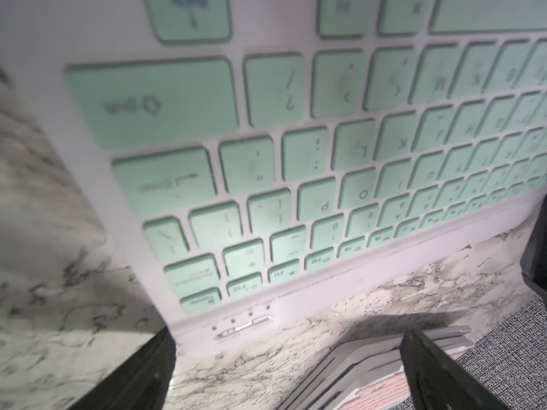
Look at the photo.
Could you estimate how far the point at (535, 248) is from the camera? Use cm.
15.5
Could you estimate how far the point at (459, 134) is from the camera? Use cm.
9.1
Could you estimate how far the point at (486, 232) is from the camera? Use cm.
15.3
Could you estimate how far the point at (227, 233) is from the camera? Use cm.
7.7
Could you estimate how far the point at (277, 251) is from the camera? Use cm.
8.9
